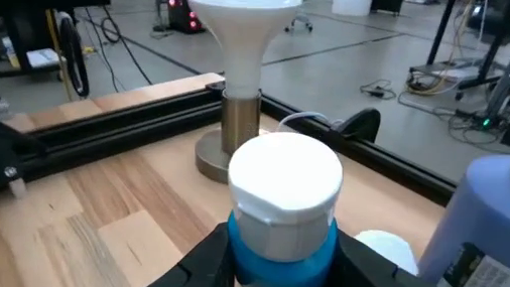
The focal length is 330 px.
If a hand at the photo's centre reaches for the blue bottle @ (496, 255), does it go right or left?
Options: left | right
right
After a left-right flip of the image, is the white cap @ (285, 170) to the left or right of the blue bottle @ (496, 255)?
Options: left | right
right
